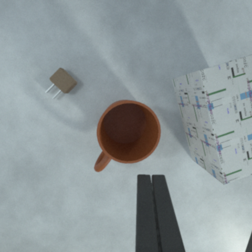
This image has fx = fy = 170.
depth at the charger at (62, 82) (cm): 26.3
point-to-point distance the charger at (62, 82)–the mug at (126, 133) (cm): 12.6
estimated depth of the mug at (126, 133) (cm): 29.5
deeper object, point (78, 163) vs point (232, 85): point (78, 163)
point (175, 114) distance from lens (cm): 29.9
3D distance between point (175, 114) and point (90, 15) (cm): 20.5
